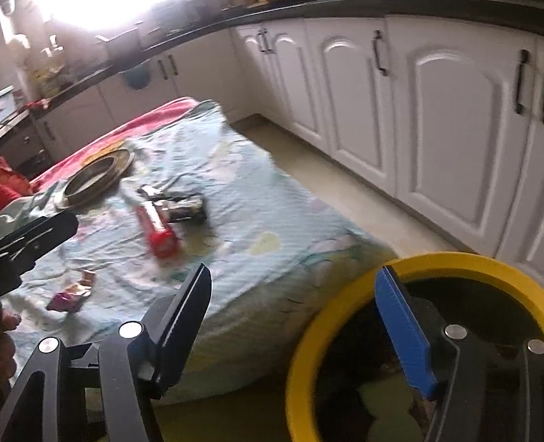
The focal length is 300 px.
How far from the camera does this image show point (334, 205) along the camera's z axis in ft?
3.86

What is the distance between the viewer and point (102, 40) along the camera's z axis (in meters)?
1.33

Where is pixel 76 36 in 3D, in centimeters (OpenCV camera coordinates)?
(-140.1, -122.7, 148.6)

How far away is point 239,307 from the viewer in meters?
0.25

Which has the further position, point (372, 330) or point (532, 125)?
point (532, 125)

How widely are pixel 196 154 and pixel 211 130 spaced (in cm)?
7.3

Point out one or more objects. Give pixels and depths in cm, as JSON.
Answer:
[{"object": "yellow-rimmed bin", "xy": [302, 397], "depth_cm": 22.6}]

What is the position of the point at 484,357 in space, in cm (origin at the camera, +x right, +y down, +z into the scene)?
(5.6, 3.9, 6.1)

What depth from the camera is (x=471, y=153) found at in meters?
0.57

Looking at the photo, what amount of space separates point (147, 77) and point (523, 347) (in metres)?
1.77

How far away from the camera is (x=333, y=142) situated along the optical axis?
1172 millimetres

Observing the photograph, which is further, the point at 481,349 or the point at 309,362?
the point at 309,362

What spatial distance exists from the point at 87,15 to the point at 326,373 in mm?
2380

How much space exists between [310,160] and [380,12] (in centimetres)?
89.8

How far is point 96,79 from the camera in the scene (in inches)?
52.74

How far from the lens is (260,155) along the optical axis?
425mm

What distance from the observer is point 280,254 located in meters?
0.29

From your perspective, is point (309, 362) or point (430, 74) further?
point (430, 74)
